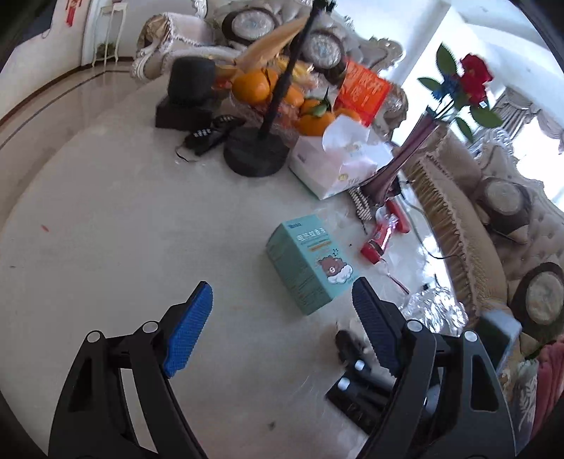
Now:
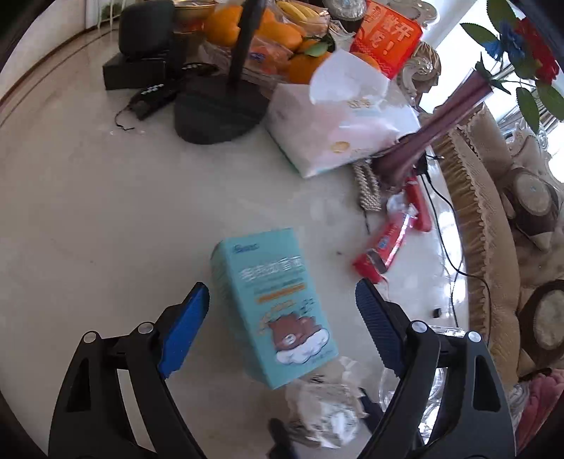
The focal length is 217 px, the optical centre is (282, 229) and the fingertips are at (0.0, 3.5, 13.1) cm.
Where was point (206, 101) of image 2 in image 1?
[248, 147]
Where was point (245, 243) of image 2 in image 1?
[294, 223]
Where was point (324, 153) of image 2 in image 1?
[334, 181]
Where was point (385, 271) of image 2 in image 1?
[383, 253]
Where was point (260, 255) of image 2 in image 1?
[303, 229]
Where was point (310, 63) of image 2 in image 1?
[317, 121]
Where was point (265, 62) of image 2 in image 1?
[283, 119]
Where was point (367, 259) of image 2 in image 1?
[369, 245]
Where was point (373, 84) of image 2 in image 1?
[359, 134]
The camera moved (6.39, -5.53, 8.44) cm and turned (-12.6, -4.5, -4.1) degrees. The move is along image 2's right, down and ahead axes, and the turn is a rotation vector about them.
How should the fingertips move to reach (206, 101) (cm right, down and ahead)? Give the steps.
Same point in image 1: (248, 147)
Lens distortion: too large to triangulate
Depth by eye ~ 19.1 cm
Right of the camera ~ -8.0 cm
Down from the camera ~ -13.5 cm
Offset = (right, down, depth) - fingertips = (-8.0, -13.5, 19.1) - (0.0, 3.5, 13.1) = (-8.0, -17.0, 6.0) cm
If I closed now, would that point be between the fingertips? no
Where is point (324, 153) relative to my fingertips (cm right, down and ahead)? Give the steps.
Same point in image 1: (334, 181)
Lens distortion: small
Without the rotation = (334, 181) rotated by (12.6, 4.5, 4.1) degrees = (363, 131)
Disparity in x = 363 - 324 = 39 px
Pixels from centre = 363 - 282 = 81 px
Depth = (focal length * move right - pixels from centre * move ahead) / disparity = (217 * 6.39 - 81 * 8.44) / 39 = (1386.63 - 683.64) / 39 = 702.99 / 39 = 18.0 cm
Right of the camera ~ 3.7 cm
Down from the camera ~ -6.7 cm
Offset = (right, down, depth) - fingertips = (3.7, -6.7, 18.0) - (0.0, 3.5, 13.1) = (3.7, -10.2, 4.9) cm
If I closed now, would that point be between the fingertips? no
